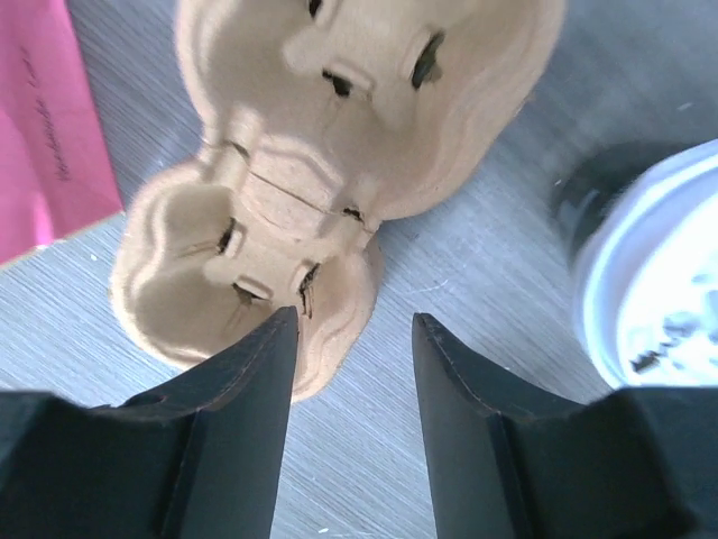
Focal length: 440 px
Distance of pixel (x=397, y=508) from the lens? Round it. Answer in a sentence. Pixel (x=397, y=508) sits about 0.31 meters away.
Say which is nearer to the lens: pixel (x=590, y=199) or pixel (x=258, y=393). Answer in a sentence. Pixel (x=258, y=393) is the nearer one.
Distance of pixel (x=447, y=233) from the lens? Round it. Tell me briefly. Looks like 0.22 meters.
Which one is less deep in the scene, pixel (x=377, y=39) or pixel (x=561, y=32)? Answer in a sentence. The closer one is pixel (x=377, y=39).
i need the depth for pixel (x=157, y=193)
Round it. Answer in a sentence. The camera is 0.16 meters from pixel (x=157, y=193).
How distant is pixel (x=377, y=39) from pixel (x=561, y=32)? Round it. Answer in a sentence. The distance is about 0.09 meters.
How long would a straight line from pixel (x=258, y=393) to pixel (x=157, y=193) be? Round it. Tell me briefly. ~0.10 meters
